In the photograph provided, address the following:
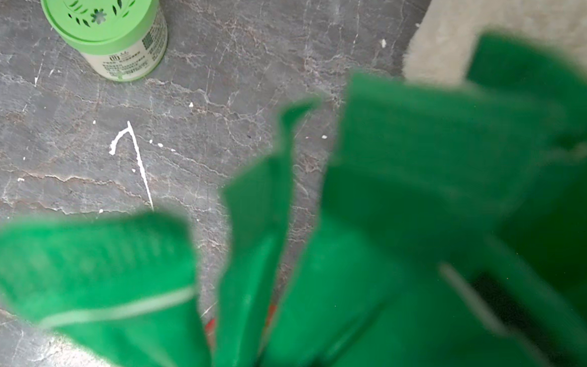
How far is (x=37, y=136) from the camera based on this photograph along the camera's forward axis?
212 millimetres

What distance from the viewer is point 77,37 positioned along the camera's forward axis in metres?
0.179

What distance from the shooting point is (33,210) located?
204mm

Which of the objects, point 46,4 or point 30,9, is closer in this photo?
point 46,4

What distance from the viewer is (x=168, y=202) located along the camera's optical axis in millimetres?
221

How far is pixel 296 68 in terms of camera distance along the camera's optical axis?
0.249 m

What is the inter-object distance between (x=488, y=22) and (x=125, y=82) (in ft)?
0.704

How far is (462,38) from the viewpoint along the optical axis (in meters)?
0.210

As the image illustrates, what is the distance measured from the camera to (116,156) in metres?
0.219

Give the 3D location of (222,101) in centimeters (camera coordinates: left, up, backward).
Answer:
(5.1, 5.3, -23.7)

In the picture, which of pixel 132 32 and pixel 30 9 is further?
pixel 30 9

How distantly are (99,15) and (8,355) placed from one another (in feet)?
0.704

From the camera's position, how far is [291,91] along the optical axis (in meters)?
0.246

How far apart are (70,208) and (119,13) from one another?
12.2 cm

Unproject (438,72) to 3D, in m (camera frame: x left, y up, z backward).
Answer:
(-0.080, 0.058, -0.223)

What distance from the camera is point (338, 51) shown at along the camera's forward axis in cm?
25.6

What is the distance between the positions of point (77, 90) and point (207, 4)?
10.9cm

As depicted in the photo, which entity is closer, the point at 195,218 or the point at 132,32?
the point at 132,32

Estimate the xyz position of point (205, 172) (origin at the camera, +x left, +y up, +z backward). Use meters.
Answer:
(0.062, 0.007, -0.228)

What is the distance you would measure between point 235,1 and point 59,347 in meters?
0.257
